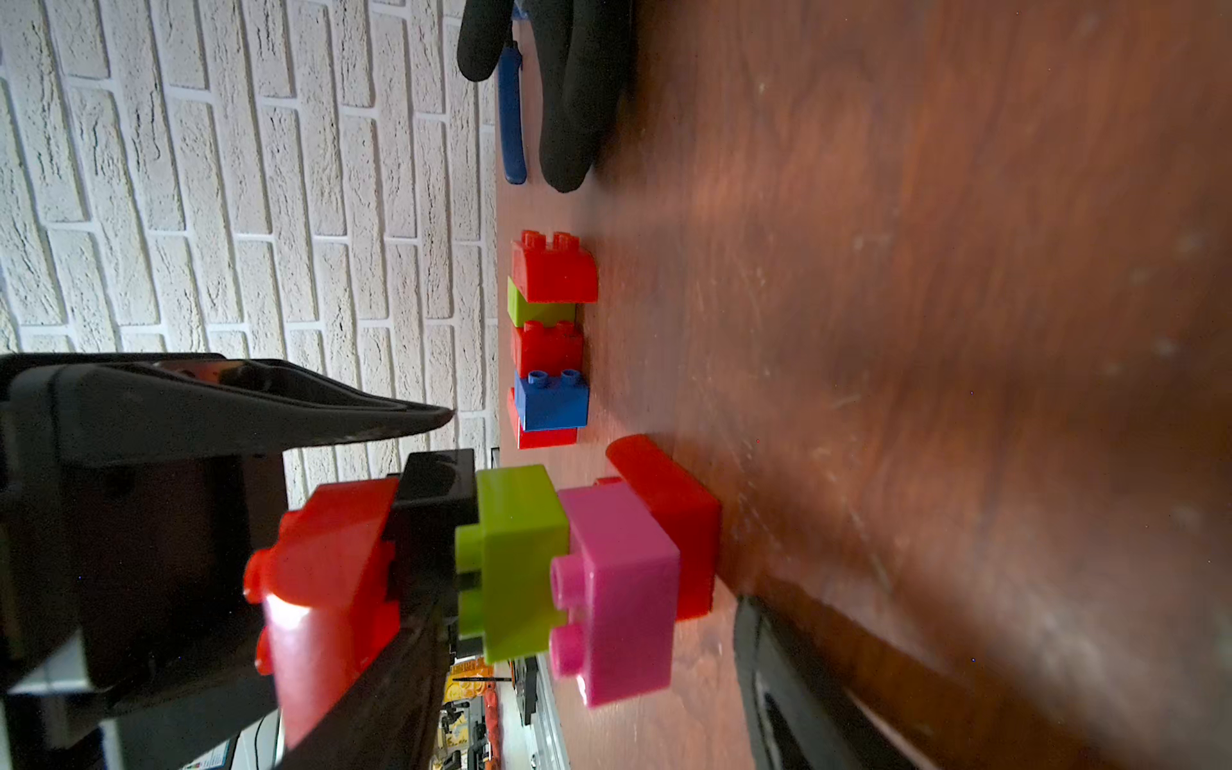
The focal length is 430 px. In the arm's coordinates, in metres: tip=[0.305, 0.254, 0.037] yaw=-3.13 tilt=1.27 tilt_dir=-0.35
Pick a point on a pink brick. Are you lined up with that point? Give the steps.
Pink brick: at (618, 573)
Going straight down, the gripper lands at: (597, 624)
Offset right in the image ≈ 0.010 m
Offset up in the image ≈ 0.017 m
Image right, in the arm's axes = (cos(yaw), sin(yaw)) = (cos(-3.13), sin(-3.13)) = (-1.000, -0.012)
Image up, in the arm's axes = (-sin(yaw), cos(yaw)) = (0.012, -1.000)
Move = offset right · image right + offset up · image up = 0.010 · (-1.000, -0.012) + 0.017 · (0.012, -1.000) = (-0.010, -0.017) m
Target = tip + move = (0.305, 0.254) + (-0.010, -0.017) = (0.295, 0.237) m
Distance to move = √((-0.010)² + (-0.017)²) = 0.01972 m
Lined up (within 0.02 m)? 0.01972 < 0.02, so yes
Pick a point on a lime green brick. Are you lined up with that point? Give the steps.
Lime green brick: at (511, 547)
Going straight down, the gripper lands at: (597, 624)
Offset right in the image ≈ -0.005 m
Offset up in the image ≈ 0.017 m
Image right, in the arm's axes = (cos(yaw), sin(yaw)) = (cos(-3.13), sin(-3.13)) = (-1.000, -0.012)
Image up, in the arm's axes = (-sin(yaw), cos(yaw)) = (0.012, -1.000)
Move = offset right · image right + offset up · image up = -0.005 · (-1.000, -0.012) + 0.017 · (0.012, -1.000) = (0.005, -0.017) m
Target = tip + move = (0.305, 0.254) + (0.005, -0.017) = (0.310, 0.237) m
Distance to move = √(0.005² + (-0.017)²) = 0.018 m
Lined up (within 0.02 m)? 0.018 < 0.02, so yes
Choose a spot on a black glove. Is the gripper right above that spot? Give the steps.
Black glove: at (584, 33)
Going straight down, the gripper lands at: (597, 624)
Offset right in the image ≈ -0.056 m
Offset up in the image ≈ 0.145 m
Image right, in the arm's axes = (cos(yaw), sin(yaw)) = (cos(-3.13), sin(-3.13)) = (-1.000, -0.012)
Image up, in the arm's axes = (-sin(yaw), cos(yaw)) = (0.012, -1.000)
Move = offset right · image right + offset up · image up = -0.056 · (-1.000, -0.012) + 0.145 · (0.012, -1.000) = (0.058, -0.144) m
Target = tip + move = (0.305, 0.254) + (0.058, -0.144) = (0.363, 0.110) m
Distance to move = √(0.058² + (-0.144)²) = 0.155 m
Lined up (within 0.02 m)? 0.155 ≥ 0.02, so no
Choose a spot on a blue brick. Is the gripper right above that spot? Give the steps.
Blue brick: at (549, 399)
Going straight down, the gripper lands at: (597, 624)
Offset right in the image ≈ -0.113 m
Offset up in the image ≈ 0.028 m
Image right, in the arm's axes = (cos(yaw), sin(yaw)) = (cos(-3.13), sin(-3.13)) = (-1.000, -0.012)
Image up, in the arm's axes = (-sin(yaw), cos(yaw)) = (0.012, -1.000)
Move = offset right · image right + offset up · image up = -0.113 · (-1.000, -0.012) + 0.028 · (0.012, -1.000) = (0.113, -0.027) m
Target = tip + move = (0.305, 0.254) + (0.113, -0.027) = (0.418, 0.227) m
Distance to move = √(0.113² + (-0.027)²) = 0.116 m
Lined up (within 0.02 m)? 0.116 ≥ 0.02, so no
